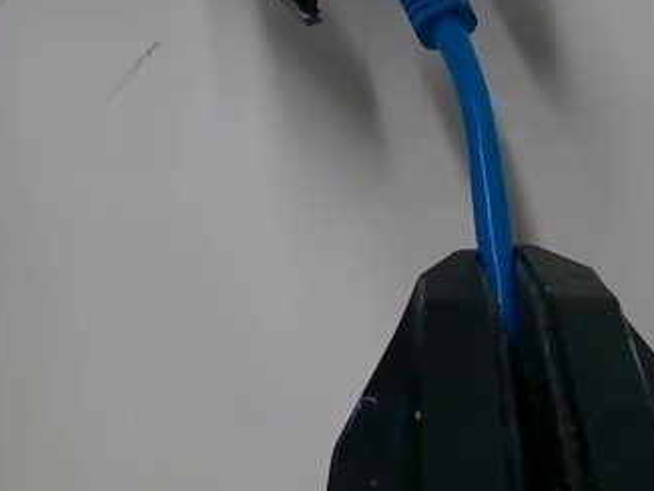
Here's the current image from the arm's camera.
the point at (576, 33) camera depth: 181 mm
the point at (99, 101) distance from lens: 198 mm
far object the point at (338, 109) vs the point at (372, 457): the point at (338, 109)
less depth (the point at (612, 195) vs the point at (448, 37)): the point at (448, 37)
